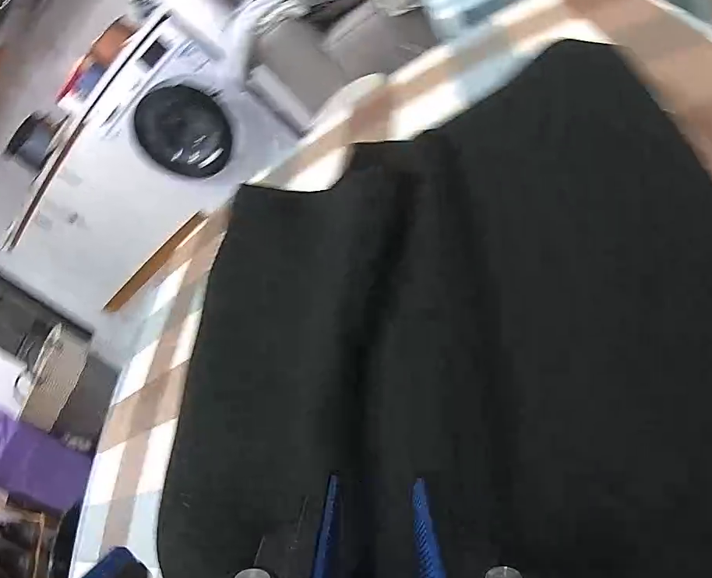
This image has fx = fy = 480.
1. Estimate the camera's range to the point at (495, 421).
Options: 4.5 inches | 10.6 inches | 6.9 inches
6.9 inches
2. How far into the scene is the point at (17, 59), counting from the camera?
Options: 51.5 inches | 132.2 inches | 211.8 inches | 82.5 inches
82.5 inches
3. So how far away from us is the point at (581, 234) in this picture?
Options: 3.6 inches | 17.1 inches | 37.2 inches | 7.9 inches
7.9 inches
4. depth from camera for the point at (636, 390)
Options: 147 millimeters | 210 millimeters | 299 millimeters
147 millimeters
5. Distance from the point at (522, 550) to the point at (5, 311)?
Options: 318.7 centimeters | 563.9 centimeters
318.7 centimeters
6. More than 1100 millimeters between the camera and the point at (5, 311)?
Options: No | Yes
Yes
